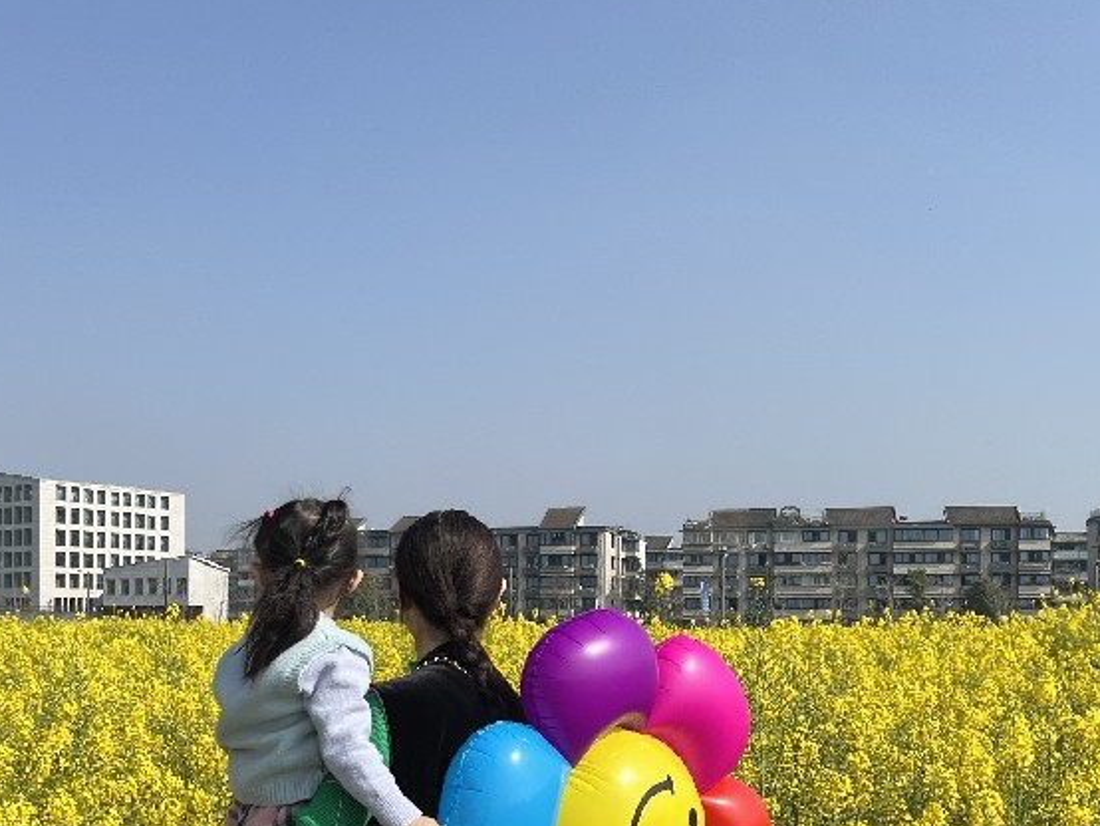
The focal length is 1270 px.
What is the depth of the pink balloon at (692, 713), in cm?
248.0
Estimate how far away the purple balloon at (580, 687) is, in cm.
225.6
